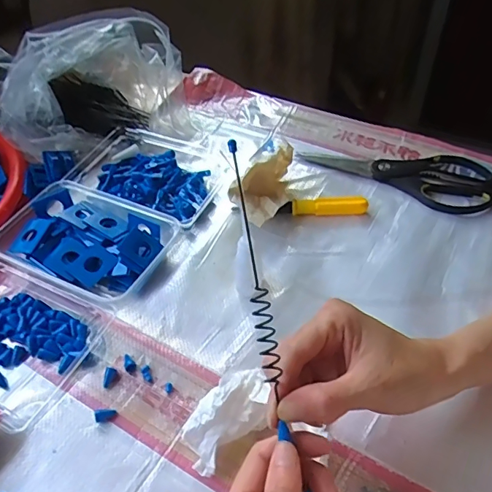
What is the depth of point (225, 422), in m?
0.319
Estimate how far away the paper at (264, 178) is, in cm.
48.2
